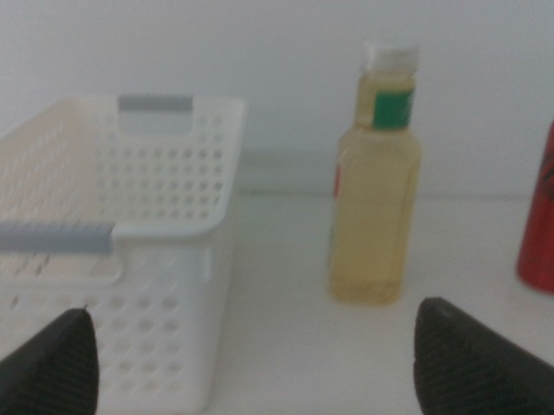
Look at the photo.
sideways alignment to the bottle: 0.099 m to the right
